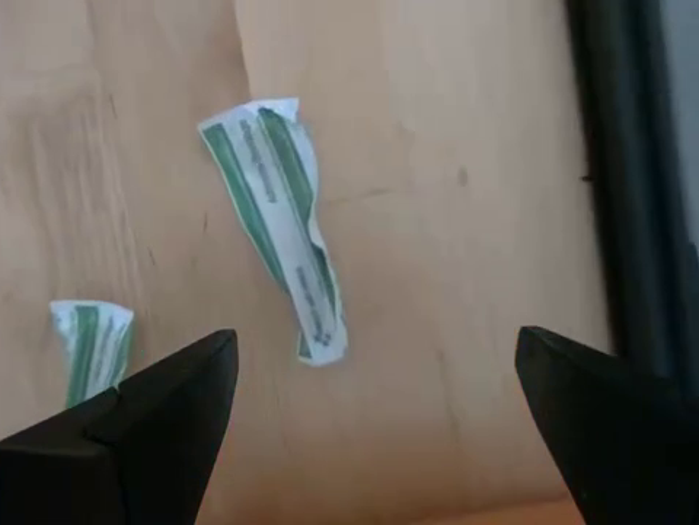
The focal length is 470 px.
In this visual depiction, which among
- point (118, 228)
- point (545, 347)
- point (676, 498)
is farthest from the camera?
point (118, 228)

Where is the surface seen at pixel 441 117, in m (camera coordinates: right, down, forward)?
(0.031, -0.049, 0.161)

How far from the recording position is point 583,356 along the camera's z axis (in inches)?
3.48

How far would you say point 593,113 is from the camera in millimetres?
167

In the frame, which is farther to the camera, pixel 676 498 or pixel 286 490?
pixel 286 490

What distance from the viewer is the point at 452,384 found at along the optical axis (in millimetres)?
165

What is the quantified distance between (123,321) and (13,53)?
9.2 centimetres

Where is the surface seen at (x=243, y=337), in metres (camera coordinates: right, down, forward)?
(-0.036, 0.025, 0.157)

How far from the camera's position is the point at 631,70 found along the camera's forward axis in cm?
15.7

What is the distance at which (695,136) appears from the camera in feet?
0.56

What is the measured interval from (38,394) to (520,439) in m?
0.17

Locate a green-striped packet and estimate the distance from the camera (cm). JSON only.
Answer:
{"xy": [284, 219], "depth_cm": 15.6}

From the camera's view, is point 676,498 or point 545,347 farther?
point 545,347

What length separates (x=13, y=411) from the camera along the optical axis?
149mm

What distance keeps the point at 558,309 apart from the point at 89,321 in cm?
15.9

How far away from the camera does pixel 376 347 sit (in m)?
0.16

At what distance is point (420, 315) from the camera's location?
16.3 centimetres

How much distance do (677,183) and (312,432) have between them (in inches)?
5.89
